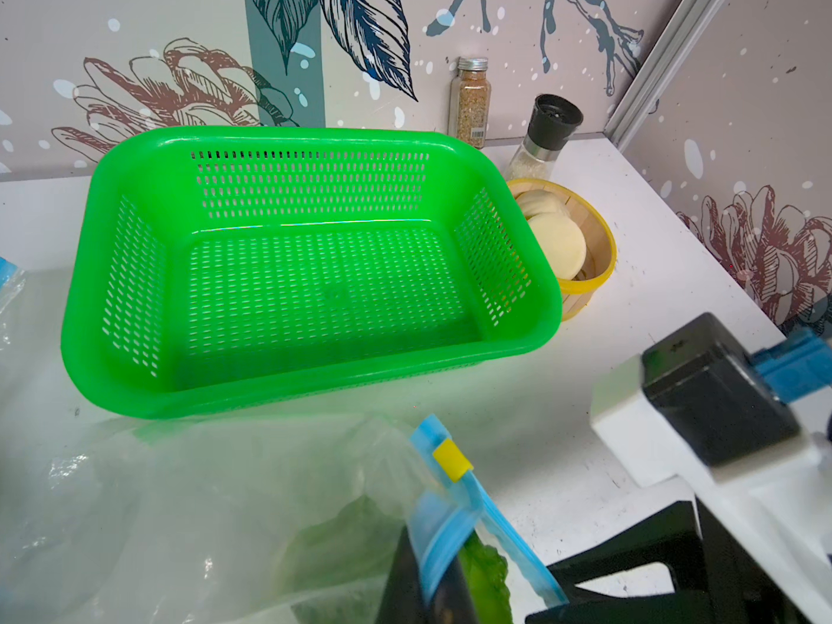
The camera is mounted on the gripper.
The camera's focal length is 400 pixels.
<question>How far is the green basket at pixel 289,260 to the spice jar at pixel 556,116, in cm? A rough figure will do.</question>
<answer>35cm.</answer>
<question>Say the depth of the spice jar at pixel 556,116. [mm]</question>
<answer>478mm.</answer>
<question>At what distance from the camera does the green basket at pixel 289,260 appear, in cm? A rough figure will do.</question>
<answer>43cm.</answer>
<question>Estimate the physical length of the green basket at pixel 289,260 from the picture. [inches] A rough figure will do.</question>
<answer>15in.</answer>
